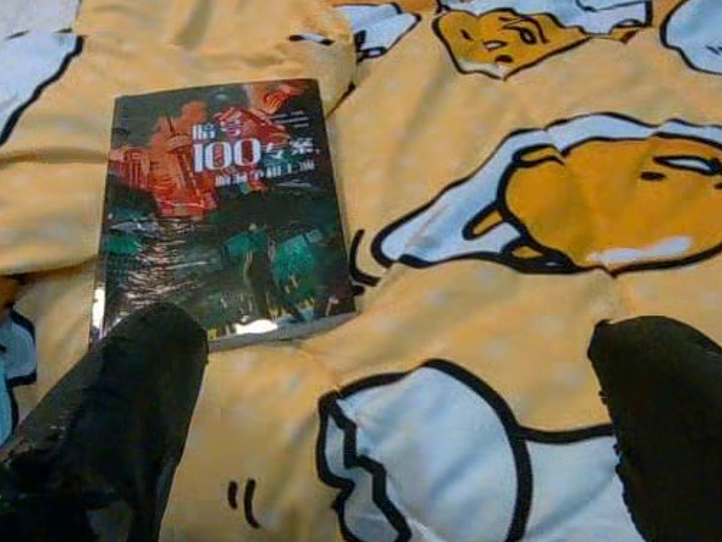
Please tell me whether the point at (35, 453) or the point at (578, 131) is farther from the camera.
=> The point at (578, 131).
What depth does the camera see the point at (532, 179) at?
=> 0.333m.
Tell me how far into the scene the point at (441, 61) sits, measured from the camera.
=> 0.463m.
In terms of distance from the camera, does the point at (686, 140) exceed the point at (343, 443)? Write 1 for yes and 0 for no.
=> 1
Distance from the point at (578, 131) to the point at (532, 179)?
=> 0.061m.
What distance separates the point at (656, 338) from the camera?
=> 0.089m.
Measure the straight-line distance from the point at (656, 338) to the point at (343, 443).
=> 0.183m.
